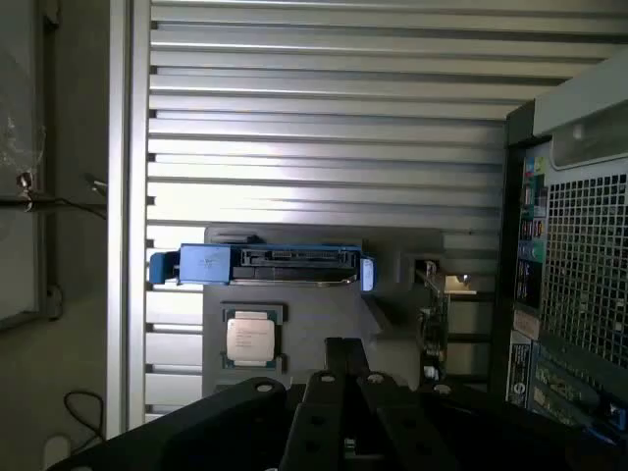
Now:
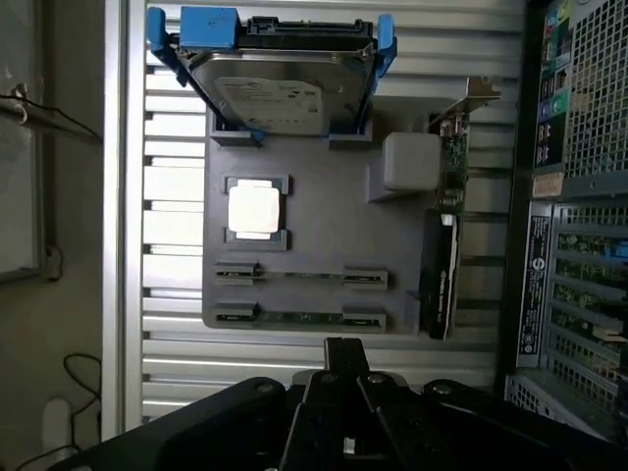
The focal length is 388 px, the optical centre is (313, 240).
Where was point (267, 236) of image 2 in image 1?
[263, 364]
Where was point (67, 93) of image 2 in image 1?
[67, 136]
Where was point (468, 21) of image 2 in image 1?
[453, 154]
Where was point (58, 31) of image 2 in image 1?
[59, 76]
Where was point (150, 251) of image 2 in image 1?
[152, 369]
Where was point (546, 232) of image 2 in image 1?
[526, 359]
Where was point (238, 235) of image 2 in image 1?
[236, 363]
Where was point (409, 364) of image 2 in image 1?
out of view
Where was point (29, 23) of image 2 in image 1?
[31, 70]
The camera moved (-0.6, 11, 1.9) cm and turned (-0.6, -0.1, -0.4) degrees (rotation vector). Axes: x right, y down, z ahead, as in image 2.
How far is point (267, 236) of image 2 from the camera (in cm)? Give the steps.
In image 1: (263, 364)
Lens distortion: small
Corrected for the turn = (263, 364) rotated by (0.6, 0.1, 0.4) degrees = (263, 359)
Parallax in y = 359 - 236 = 123 px
Pixels from centre = 359 - 240 = 119 px
Depth = (focal length · move down - pixels from centre · move ahead) / parallax = (388 · 11 - 119 · 1.9) / 123 = (4268 - 226.1) / 123 = 4041.9 / 123 = 32.9 cm
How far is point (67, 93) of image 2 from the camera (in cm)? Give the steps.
In image 1: (67, 136)
Lens distortion: small
Corrected for the turn = (67, 136) rotated by (0.6, 0.1, 0.4) degrees = (68, 130)
Parallax in y = 130 - 93 = 37 px
Pixels from centre = 130 - 240 = -110 px
Depth = (focal length · move down - pixels from centre · move ahead) / parallax = (388 · 11 - (-110) · 1.9) / 37 = (4268 - (-209)) / 37 = 4477 / 37 = 121.0 cm
